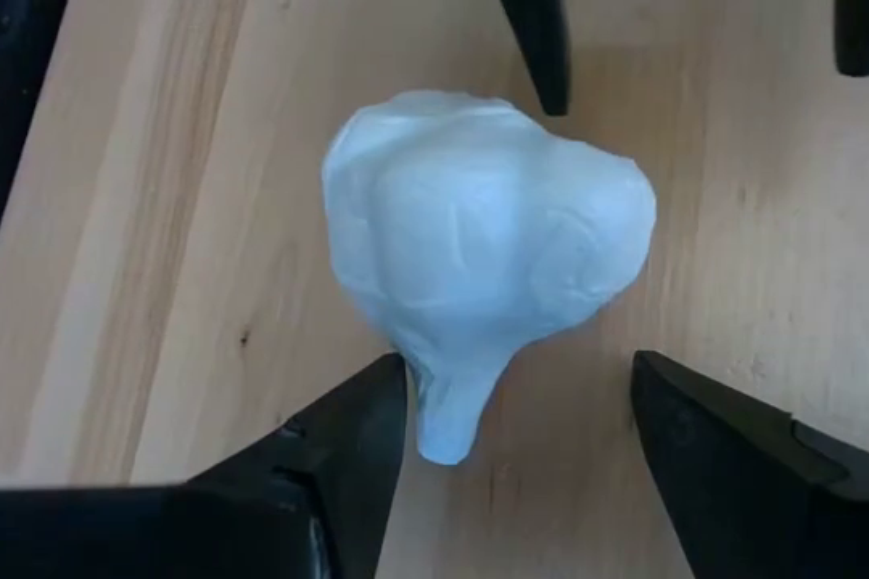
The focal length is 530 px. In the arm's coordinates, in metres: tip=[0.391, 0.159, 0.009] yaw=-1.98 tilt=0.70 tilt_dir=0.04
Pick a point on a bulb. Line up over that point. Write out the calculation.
Bulb: pixel (478, 254)
Where the gripper would land: (519, 378)
Offset right in the image ~ 0.005 m, after correcting for the viewing angle (in raw pixels, the point is left of the landing spot)
Offset up in the image ~ 0.014 m
Image right, in the arm's axes = (cos(yaw), sin(yaw)) = (cos(-1.98), sin(-1.98)) = (-0.398, -0.917)
Image up, in the arm's axes = (-sin(yaw), cos(yaw)) = (0.917, -0.398)
Move = offset right * image right + offset up * image up = 0.005 * (-0.398, -0.917) + 0.014 * (0.917, -0.398) = (0.011, -0.010) m
Goal = tip + move = (0.391, 0.159) + (0.011, -0.010) = (0.402, 0.149) m
Distance to move = sqrt(0.011**2 + (-0.010)**2) = 0.015 m
Lined up before moving (within 0.02 m)? 0.015 < 0.02, so yes
